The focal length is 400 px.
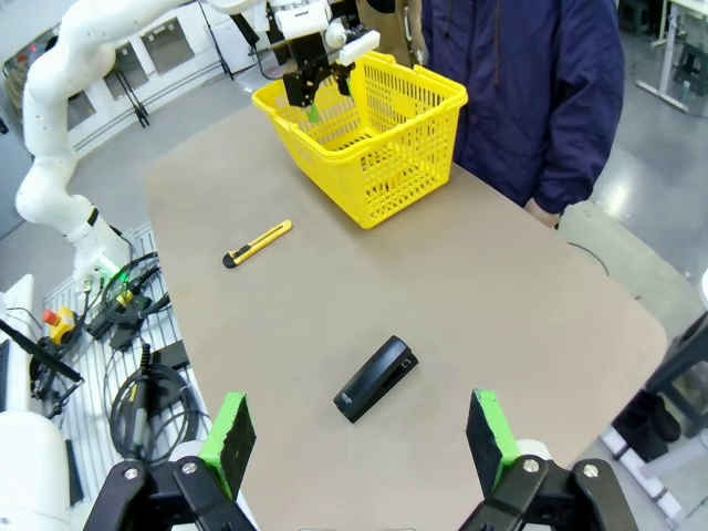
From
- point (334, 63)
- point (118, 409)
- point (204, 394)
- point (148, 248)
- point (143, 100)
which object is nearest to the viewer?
point (204, 394)

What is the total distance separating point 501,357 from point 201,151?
36.33 inches

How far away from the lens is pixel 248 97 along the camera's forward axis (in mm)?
3250

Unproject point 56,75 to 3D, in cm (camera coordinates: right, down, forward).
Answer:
(-58.6, -39.1, 56.2)

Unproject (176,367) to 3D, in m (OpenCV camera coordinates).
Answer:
(-0.369, 0.195, 0.762)

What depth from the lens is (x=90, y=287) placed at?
36.21 inches

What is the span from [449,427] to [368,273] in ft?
0.890

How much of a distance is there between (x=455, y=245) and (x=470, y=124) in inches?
13.19

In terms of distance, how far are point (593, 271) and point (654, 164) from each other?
6.714 ft

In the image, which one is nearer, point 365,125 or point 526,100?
point 526,100

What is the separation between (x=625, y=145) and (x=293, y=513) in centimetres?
257.8

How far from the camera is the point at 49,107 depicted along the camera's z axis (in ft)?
2.045

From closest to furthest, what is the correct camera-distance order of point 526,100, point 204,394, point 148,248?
point 204,394 → point 526,100 → point 148,248

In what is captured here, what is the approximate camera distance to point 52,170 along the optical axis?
727 mm

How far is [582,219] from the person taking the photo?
5.639 ft

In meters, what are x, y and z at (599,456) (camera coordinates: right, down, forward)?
(0.843, 0.628, 1.100)

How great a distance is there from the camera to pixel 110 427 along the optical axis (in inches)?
27.26

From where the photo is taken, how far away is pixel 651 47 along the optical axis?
9.224 ft

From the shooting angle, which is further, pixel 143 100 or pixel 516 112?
pixel 143 100

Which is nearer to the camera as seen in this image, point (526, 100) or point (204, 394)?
point (204, 394)

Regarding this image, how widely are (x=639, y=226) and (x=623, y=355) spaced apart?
161.0 cm

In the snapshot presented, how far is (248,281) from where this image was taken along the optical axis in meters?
0.673

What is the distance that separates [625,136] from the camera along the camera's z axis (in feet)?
6.660
